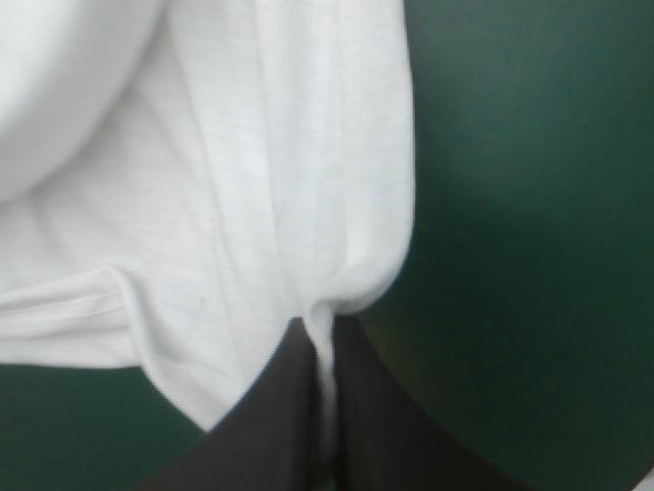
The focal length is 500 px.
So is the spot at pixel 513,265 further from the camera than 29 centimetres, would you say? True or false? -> False.
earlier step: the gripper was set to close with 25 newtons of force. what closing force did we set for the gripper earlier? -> 25 newtons
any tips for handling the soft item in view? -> pinch it gently and move slowly
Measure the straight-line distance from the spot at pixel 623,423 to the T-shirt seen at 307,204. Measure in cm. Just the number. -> 14.0
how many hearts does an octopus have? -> an octopus has three hearts.
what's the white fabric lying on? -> a dark green surface
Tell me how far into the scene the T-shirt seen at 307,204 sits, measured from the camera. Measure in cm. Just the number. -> 15.4
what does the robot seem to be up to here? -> it looks like it's handling a piece of cloth, maybe to fold or straighten it.
